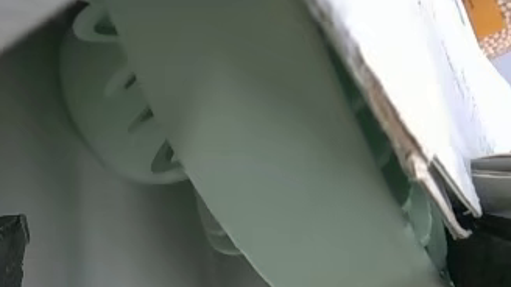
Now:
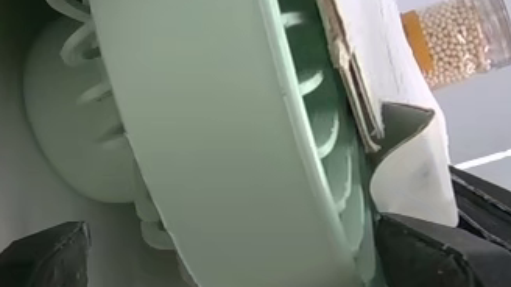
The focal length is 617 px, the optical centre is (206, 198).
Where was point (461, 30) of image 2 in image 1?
out of view
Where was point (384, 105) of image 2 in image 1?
moved
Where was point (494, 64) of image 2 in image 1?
out of view
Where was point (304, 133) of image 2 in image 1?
moved
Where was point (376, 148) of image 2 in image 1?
moved
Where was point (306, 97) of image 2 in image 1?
moved
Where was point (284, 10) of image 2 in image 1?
moved
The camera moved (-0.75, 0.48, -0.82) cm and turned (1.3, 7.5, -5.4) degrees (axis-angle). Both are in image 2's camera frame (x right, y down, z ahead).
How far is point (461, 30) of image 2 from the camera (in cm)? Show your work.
Match in image 1: out of view, so can't triangulate
Depth by eye ≈ 38.5 cm
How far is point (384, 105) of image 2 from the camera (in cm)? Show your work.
Match in image 1: it moved, so can't triangulate
Depth by eye ≈ 9.5 cm
